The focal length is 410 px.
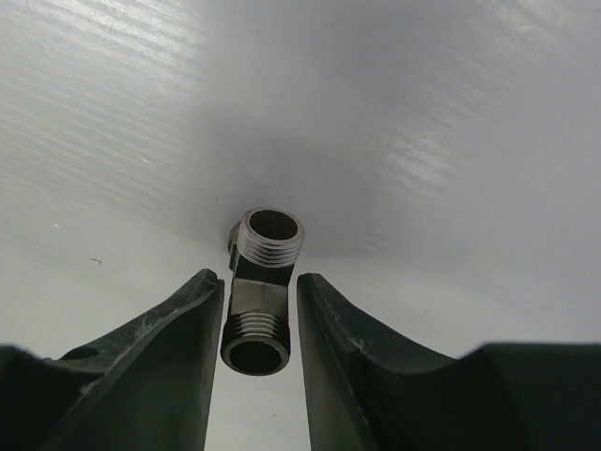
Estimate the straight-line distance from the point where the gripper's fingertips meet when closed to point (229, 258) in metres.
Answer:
0.021

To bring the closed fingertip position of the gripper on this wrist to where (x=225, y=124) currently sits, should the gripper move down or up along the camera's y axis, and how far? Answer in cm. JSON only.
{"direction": "up", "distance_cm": 5.0}

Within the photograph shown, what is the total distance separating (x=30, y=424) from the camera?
0.034 meters

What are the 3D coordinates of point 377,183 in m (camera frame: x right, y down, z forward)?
(0.027, -0.015, 0.144)

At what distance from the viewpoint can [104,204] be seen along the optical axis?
0.145 meters

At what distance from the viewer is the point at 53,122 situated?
0.125 metres

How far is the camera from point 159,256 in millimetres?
162

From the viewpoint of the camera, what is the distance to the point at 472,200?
149 millimetres

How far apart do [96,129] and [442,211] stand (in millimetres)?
124

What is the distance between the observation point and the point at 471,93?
12.6 cm

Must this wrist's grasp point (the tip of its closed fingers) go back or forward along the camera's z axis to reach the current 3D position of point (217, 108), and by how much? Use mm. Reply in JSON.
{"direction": "back", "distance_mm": 24}

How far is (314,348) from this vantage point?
0.358 feet

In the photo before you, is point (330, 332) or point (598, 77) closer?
point (330, 332)

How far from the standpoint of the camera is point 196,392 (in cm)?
10.1

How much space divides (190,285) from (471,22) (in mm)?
107

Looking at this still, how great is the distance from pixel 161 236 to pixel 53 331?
0.091 meters

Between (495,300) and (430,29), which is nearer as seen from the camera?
(430,29)

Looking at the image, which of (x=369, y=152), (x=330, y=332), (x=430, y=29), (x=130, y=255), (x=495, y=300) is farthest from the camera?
(x=495, y=300)

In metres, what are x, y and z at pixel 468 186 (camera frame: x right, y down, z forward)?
(0.058, -0.014, 0.146)

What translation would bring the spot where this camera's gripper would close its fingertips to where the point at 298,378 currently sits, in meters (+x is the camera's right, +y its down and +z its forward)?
(0.014, 0.064, 0.070)

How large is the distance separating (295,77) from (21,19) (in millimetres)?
79

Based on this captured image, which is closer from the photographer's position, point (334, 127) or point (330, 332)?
point (330, 332)

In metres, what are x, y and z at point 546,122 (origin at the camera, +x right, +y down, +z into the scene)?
(0.076, -0.032, 0.132)

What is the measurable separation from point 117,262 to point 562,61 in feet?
0.552

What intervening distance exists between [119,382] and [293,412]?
215 millimetres

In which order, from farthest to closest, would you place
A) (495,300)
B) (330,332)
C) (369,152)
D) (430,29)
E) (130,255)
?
(495,300), (130,255), (369,152), (430,29), (330,332)

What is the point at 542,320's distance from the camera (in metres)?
0.191
